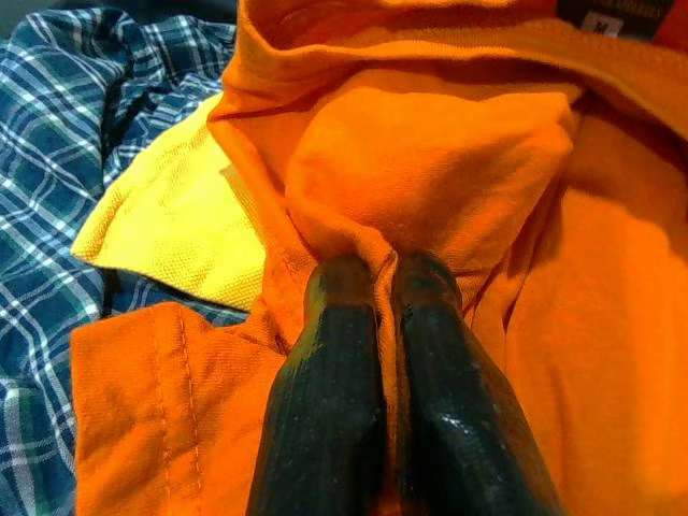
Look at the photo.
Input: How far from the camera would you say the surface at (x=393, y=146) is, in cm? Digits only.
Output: 9.6
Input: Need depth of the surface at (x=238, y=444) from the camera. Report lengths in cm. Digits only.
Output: 8.8
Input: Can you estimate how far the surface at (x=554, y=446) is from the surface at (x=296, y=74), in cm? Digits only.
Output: 11.3
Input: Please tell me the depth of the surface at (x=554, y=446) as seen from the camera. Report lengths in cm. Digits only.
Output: 9.1
